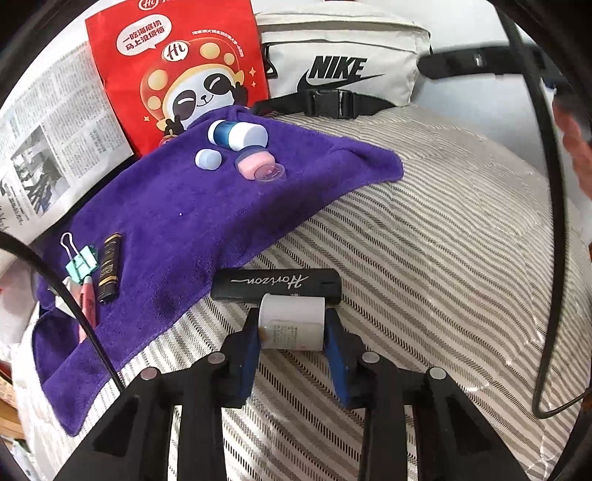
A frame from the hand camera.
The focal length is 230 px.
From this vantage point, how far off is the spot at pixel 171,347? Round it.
about 0.13 m

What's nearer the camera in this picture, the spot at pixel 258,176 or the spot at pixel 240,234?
the spot at pixel 240,234

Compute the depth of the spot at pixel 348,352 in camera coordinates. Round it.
about 0.08 m

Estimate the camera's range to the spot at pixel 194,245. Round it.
about 0.12 m

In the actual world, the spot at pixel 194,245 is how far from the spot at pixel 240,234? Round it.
about 0.03 m

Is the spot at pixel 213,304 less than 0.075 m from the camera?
no

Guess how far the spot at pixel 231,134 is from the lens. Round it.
about 0.21 m

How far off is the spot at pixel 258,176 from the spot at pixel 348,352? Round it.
about 0.15 m

